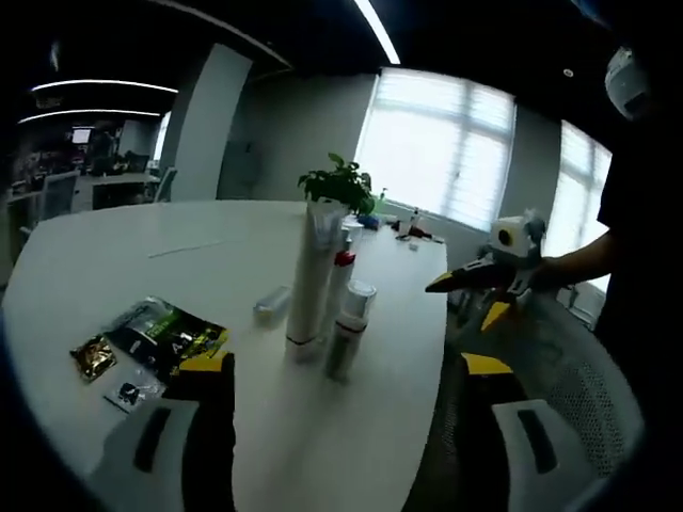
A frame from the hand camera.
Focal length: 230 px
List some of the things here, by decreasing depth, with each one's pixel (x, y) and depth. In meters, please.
- gray mesh chair: [163, 191]; 1.344 m
- green potted plant: [345, 185]; 1.039 m
- clear plastic bottle: [269, 310]; 0.294 m
- bottle with red cap: [342, 271]; 0.260 m
- white tube bottle: [349, 326]; 0.204 m

